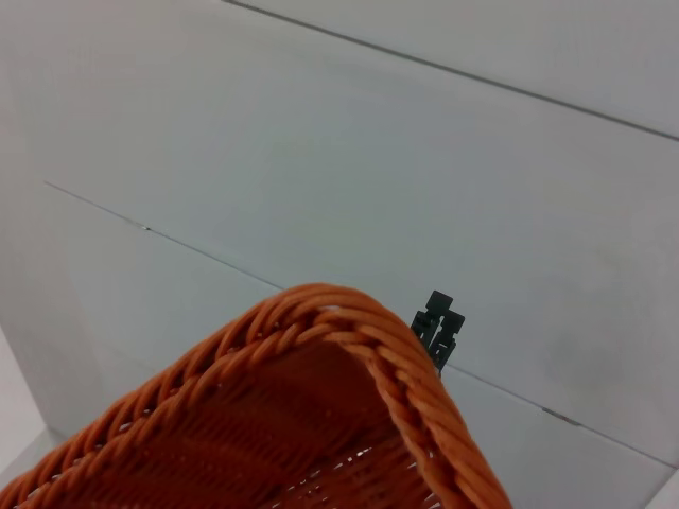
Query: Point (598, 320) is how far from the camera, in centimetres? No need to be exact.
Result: 66 centimetres
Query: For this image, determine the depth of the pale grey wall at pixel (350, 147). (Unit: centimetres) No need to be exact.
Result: 67 centimetres
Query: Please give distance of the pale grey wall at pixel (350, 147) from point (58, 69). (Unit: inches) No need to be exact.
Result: 16 inches
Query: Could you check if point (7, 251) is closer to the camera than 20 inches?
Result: no
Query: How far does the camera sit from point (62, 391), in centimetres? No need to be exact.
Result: 139 centimetres
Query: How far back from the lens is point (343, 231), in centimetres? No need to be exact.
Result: 75 centimetres
